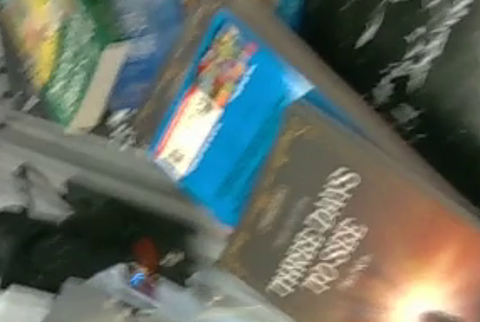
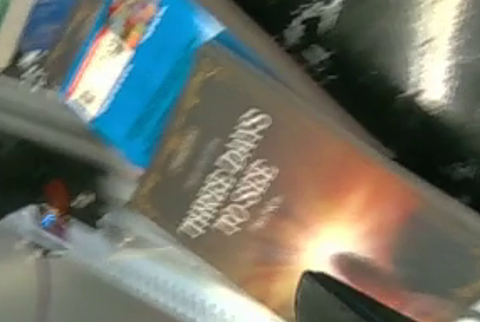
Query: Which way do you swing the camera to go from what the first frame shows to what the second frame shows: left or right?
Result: right
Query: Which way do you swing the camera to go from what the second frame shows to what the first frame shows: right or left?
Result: left
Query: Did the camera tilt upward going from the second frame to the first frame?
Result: yes
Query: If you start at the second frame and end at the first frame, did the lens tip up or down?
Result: up
